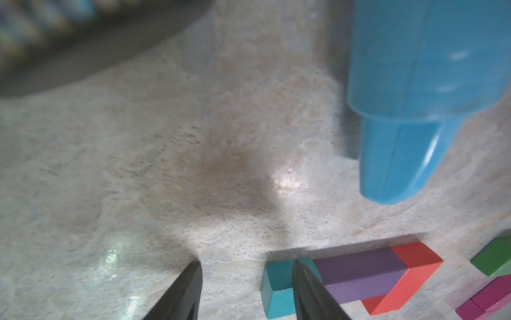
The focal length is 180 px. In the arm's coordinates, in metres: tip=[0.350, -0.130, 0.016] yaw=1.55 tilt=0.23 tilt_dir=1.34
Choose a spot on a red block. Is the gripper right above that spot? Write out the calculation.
Red block: pixel (423, 261)
Spot straight below the gripper: (247, 261)
Offset right in the image ≈ 0.113 m
Offset up in the image ≈ -0.017 m
Image right, in the arm's axes = (cos(yaw), sin(yaw)) = (cos(1.55), sin(1.55)) = (0.021, 1.000)
Image up, in the arm's axes = (-sin(yaw), cos(yaw)) = (-1.000, 0.021)
Move = offset right × image right + offset up × image up = 0.113 × (0.021, 1.000) + (-0.017) × (-1.000, 0.021) = (0.019, 0.113) m
New position = tip + move = (0.350, -0.130) + (0.019, 0.113) = (0.369, -0.017) m
Distance to move = √(0.019² + 0.113²) = 0.115 m
Lined up (within 0.02 m)? 0.115 ≥ 0.02, so no
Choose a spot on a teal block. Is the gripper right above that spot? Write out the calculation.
Teal block: pixel (277, 298)
Spot straight below the gripper: (247, 261)
Offset right in the image ≈ 0.014 m
Offset up in the image ≈ -0.016 m
Image right, in the arm's axes = (cos(yaw), sin(yaw)) = (cos(1.55), sin(1.55)) = (0.021, 1.000)
Image up, in the arm's axes = (-sin(yaw), cos(yaw)) = (-1.000, 0.021)
Move = offset right × image right + offset up × image up = 0.014 × (0.021, 1.000) + (-0.016) × (-1.000, 0.021) = (0.016, 0.014) m
New position = tip + move = (0.350, -0.130) + (0.016, 0.014) = (0.366, -0.116) m
Distance to move = √(0.016² + 0.014²) = 0.021 m
Lined up (within 0.02 m)? 0.021 ≥ 0.02, so no
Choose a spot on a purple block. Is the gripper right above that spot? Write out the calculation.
Purple block: pixel (359, 276)
Spot straight below the gripper: (247, 261)
Offset right in the image ≈ 0.064 m
Offset up in the image ≈ -0.014 m
Image right, in the arm's axes = (cos(yaw), sin(yaw)) = (cos(1.55), sin(1.55)) = (0.021, 1.000)
Image up, in the arm's axes = (-sin(yaw), cos(yaw)) = (-1.000, 0.021)
Move = offset right × image right + offset up × image up = 0.064 × (0.021, 1.000) + (-0.014) × (-1.000, 0.021) = (0.015, 0.064) m
New position = tip + move = (0.350, -0.130) + (0.015, 0.064) = (0.365, -0.066) m
Distance to move = √(0.015² + 0.064²) = 0.066 m
Lined up (within 0.02 m)? 0.066 ≥ 0.02, so no
